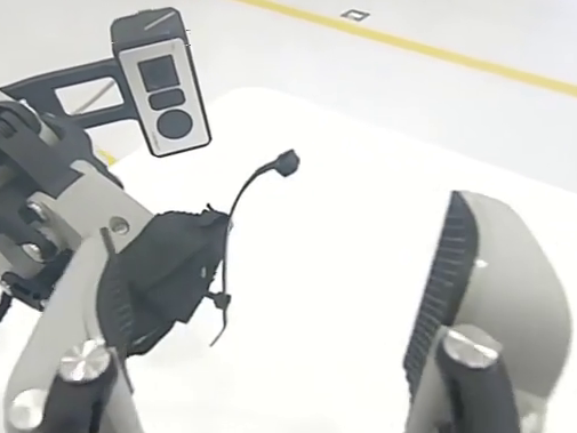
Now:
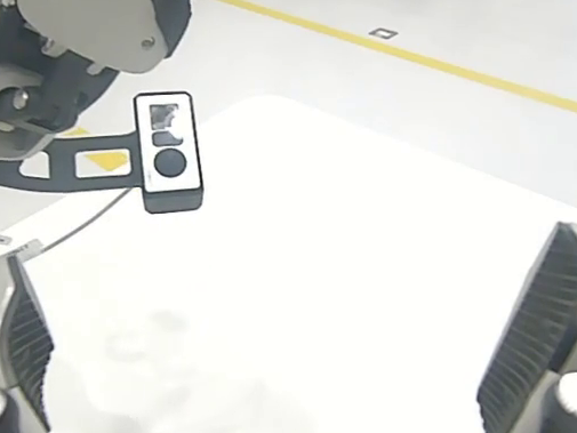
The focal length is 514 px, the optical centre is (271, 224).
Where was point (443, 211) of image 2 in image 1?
[440, 201]
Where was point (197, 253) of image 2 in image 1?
hidden
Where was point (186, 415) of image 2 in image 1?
[197, 430]
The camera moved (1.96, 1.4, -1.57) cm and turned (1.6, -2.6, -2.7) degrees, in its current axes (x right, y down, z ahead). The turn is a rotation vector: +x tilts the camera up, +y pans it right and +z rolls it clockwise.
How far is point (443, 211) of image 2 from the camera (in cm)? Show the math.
In image 1: (440, 201)
Lens distortion: small
Corrected for the turn = (440, 201) rotated by (-1.6, 2.6, 2.7) degrees = (467, 224)
Disparity in x = 467 − 443 = 24 px
Pixels from centre = 467 − 271 = 196 px
Depth = (focal length × move right − pixels from centre × move ahead) / disparity = (514 × 1.96 − 196 × (-1.57)) / 24 = (1007.44 − (-307.72)) / 24 = 1315.16 / 24 = 54.8 cm
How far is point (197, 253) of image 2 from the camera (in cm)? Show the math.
In image 1: hidden, so can't triangulate
Depth by eye ≈ 51.2 cm
